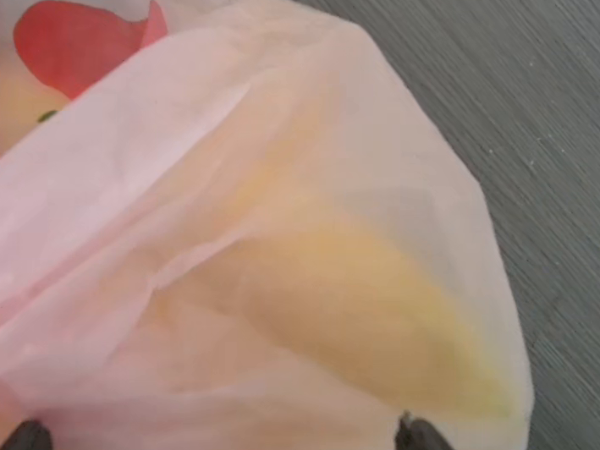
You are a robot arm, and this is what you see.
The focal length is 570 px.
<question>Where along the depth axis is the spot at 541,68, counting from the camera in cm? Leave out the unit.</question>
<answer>30.7</answer>
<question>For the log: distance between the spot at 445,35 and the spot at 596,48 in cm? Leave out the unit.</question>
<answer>9.7</answer>
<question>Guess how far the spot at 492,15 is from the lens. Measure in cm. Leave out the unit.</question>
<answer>29.7</answer>
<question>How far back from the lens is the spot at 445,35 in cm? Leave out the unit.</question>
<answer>28.5</answer>
